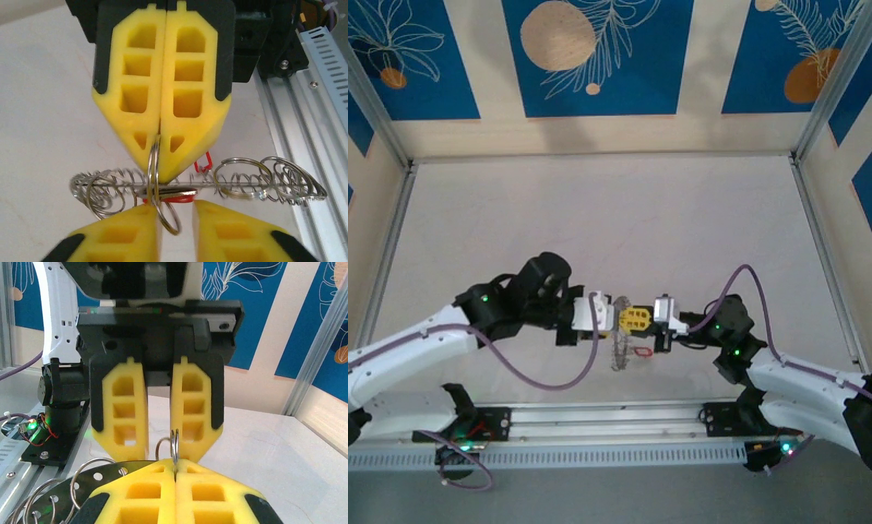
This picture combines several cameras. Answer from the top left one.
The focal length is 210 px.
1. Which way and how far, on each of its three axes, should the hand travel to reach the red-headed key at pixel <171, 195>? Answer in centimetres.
0.3cm to the left / 1.0cm up / 0.2cm back.
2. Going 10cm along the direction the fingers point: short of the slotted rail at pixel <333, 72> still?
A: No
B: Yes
B
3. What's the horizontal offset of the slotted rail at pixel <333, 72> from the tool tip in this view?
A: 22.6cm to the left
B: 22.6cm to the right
B
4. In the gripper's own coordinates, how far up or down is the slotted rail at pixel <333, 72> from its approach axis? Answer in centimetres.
1.5cm up.
